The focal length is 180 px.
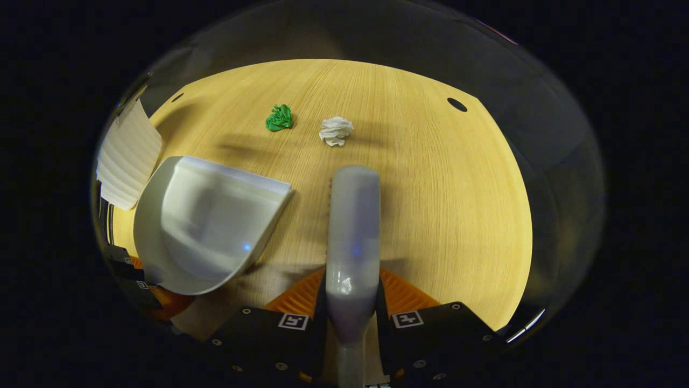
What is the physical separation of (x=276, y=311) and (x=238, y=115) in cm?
26.7

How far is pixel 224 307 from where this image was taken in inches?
4.21

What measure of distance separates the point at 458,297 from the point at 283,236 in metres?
0.201

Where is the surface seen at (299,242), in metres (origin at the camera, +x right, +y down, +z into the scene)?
(-0.041, 0.044, 0.144)

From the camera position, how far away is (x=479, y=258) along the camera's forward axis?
14.7 cm

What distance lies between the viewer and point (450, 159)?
18.9 centimetres

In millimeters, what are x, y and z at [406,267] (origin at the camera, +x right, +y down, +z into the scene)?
(57, 73, 142)

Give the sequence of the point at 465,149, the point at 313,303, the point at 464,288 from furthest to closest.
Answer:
the point at 465,149, the point at 464,288, the point at 313,303

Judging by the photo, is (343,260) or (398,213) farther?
(398,213)

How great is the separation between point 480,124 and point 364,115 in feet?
0.861

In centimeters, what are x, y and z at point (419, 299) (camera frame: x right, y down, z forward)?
(4.4, 6.8, 7.9)

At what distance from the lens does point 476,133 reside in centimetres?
22.4

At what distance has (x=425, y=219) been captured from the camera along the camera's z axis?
0.159m

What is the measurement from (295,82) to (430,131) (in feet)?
0.779

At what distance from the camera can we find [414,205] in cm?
16.3

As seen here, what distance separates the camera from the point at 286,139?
0.178m

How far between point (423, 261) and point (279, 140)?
212 mm

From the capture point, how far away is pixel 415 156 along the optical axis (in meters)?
0.183

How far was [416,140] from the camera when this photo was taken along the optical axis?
7.60 inches

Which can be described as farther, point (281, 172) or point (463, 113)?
point (463, 113)

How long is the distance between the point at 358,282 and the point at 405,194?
0.356 feet

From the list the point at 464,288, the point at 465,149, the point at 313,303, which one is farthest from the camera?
the point at 465,149

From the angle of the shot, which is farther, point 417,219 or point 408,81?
point 408,81
